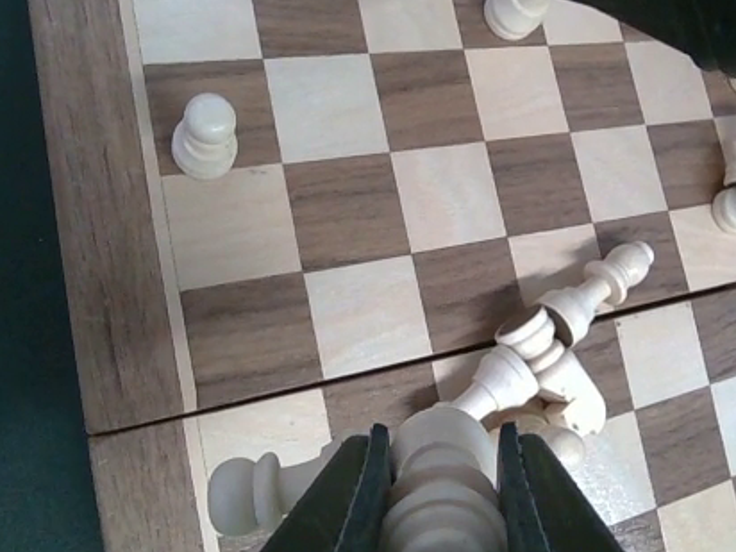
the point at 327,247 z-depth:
0.189 meters
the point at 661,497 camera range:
0.207 meters
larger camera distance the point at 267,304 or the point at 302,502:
the point at 267,304
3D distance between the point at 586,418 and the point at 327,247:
0.084 meters
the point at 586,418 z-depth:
0.189 meters
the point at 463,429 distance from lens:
0.090 meters
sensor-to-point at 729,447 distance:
0.216 meters
